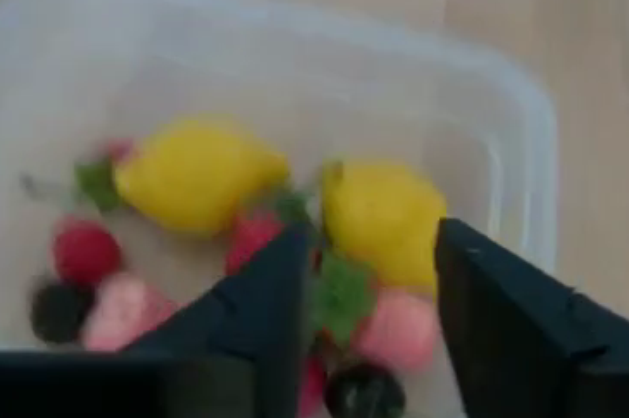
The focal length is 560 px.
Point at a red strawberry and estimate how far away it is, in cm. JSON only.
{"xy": [87, 246], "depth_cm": 20.0}
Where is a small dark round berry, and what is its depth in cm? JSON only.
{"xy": [64, 300], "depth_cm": 19.2}
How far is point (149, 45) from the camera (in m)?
0.271
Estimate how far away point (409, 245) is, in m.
0.185
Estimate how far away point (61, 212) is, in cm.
22.4
